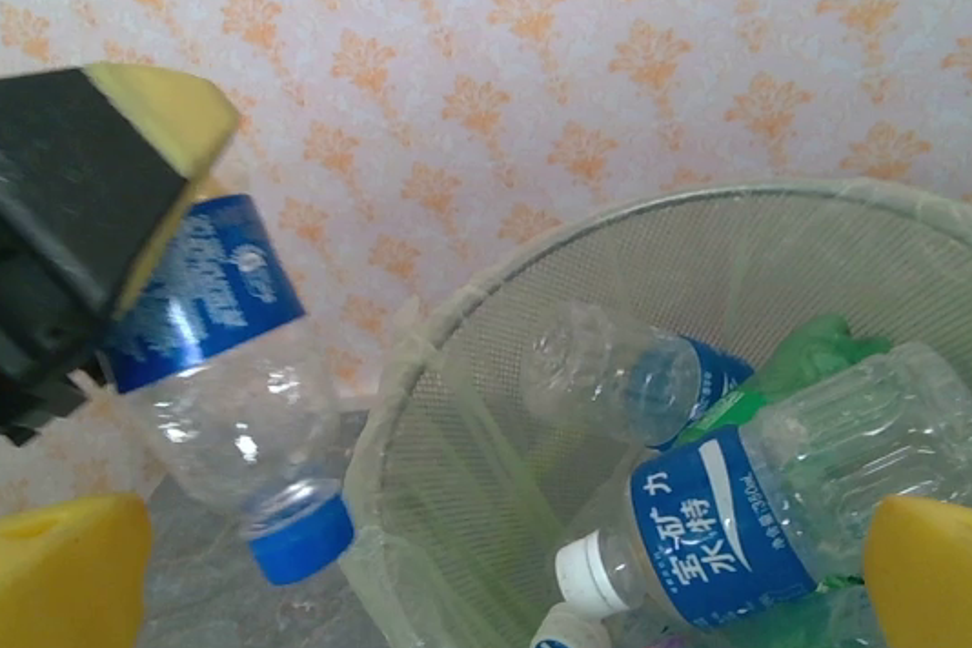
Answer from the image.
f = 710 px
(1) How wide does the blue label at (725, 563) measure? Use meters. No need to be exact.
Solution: 0.05
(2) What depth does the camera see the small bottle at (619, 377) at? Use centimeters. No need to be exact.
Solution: 35
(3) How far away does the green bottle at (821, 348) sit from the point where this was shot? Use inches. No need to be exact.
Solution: 13
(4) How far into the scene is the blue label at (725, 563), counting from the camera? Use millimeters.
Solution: 239
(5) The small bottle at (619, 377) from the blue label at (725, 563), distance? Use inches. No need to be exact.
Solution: 5
